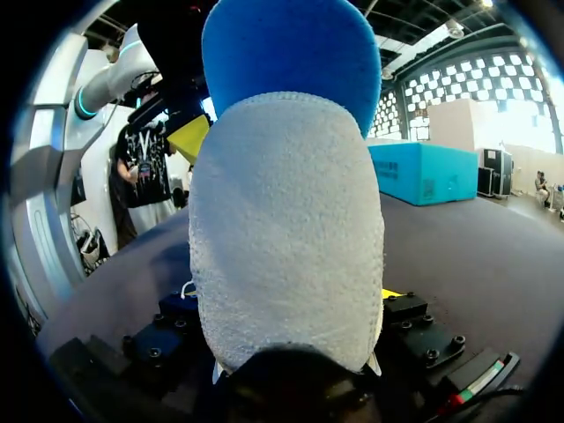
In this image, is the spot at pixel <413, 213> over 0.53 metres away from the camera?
no
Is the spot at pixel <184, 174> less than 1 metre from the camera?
no
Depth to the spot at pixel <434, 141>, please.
Depth: 3.864 metres.
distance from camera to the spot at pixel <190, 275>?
Around 0.183 metres.
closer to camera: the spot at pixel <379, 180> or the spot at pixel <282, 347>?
Closer: the spot at pixel <282, 347>
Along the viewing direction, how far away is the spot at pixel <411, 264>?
It's 0.165 metres away.
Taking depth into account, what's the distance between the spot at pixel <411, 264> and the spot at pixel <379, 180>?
roughly 0.391 metres
